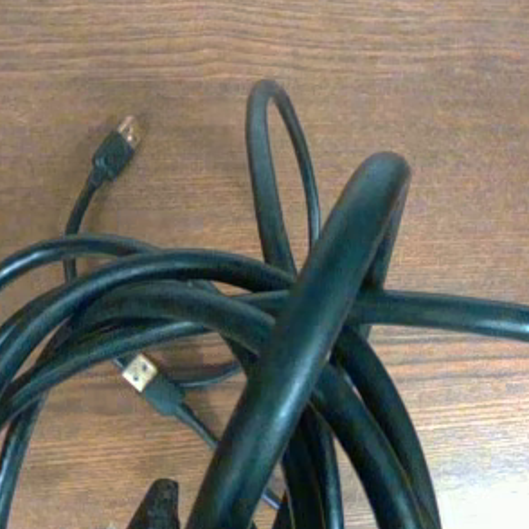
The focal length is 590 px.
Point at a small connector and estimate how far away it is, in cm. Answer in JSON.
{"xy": [121, 143], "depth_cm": 29.6}
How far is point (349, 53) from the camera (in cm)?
32.6
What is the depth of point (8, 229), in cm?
28.4
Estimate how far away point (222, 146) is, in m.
0.306
